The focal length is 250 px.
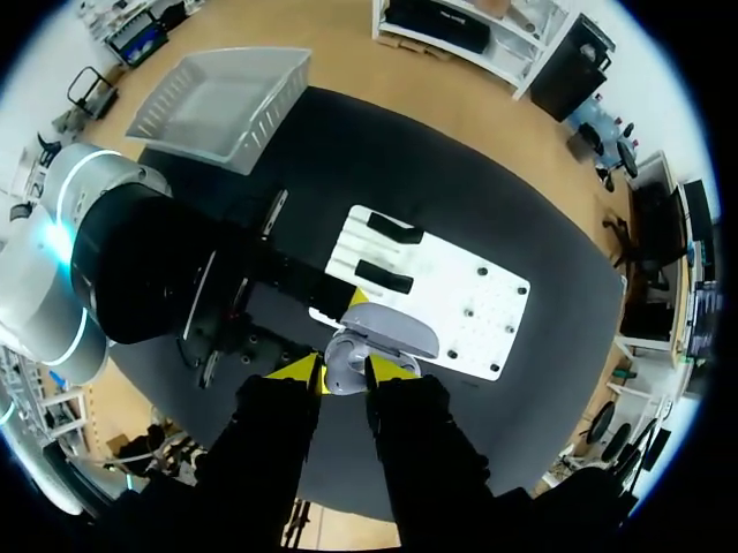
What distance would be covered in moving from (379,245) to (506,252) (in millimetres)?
199

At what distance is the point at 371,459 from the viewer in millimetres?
292

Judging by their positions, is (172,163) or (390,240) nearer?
(390,240)

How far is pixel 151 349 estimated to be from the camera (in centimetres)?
30.4

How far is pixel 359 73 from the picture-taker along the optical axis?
3.898ft

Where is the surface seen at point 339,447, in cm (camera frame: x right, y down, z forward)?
(-1.9, 26.9, 29.5)

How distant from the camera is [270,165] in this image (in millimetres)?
331

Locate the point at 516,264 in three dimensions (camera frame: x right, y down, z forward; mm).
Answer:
(252, -7, 316)

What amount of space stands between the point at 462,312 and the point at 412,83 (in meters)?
1.525

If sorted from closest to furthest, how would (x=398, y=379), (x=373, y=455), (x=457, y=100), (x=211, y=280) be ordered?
(x=398, y=379) < (x=211, y=280) < (x=373, y=455) < (x=457, y=100)

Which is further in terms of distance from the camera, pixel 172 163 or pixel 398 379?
pixel 172 163

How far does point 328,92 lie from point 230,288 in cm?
39.3

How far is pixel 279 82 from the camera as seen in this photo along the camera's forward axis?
0.848ft

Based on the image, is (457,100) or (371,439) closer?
(371,439)

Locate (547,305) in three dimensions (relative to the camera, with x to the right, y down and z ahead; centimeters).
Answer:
(32.6, 6.2, 31.0)

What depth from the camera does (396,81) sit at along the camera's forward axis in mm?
1180

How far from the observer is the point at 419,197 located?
32.5 centimetres

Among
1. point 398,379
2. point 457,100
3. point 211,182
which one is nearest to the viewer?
point 398,379

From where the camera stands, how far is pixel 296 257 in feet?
1.044

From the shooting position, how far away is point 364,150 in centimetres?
33.3

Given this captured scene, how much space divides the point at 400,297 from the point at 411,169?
0.185 meters

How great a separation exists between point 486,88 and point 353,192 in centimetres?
173.9

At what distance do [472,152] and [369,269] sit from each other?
265 millimetres
